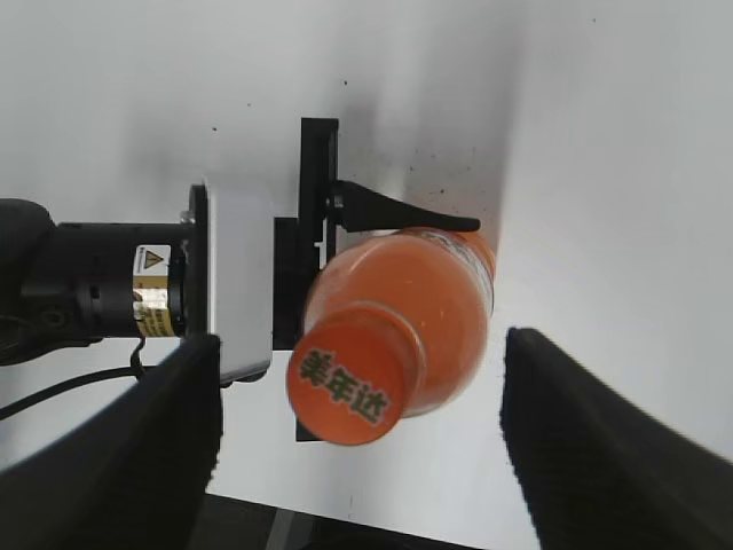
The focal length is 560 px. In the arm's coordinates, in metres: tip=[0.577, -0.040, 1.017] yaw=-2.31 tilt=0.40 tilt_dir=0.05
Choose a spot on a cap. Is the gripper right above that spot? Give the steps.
Cap: at (347, 387)
Where the gripper would land: (367, 367)
Error right in the image ≈ -0.005 m
Error up in the image ≈ -0.005 m
Image right, in the arm's axes = (cos(yaw), sin(yaw)) = (cos(-2.31), sin(-2.31)) = (-0.674, -0.739)
Image up, in the arm's axes = (-sin(yaw), cos(yaw)) = (0.739, -0.674)
Move = error right × image right + error up × image up = -0.005 × (-0.674, -0.739) + (-0.005) × (0.739, -0.674) = (0.000, 0.007) m
New position = tip + move = (0.577, -0.040) + (0.000, 0.007) = (0.577, -0.033) m
Distance to move = √(0.000² + 0.007²) = 0.007 m
Lined up (within 0.02 m)? 0.007 < 0.02, so yes
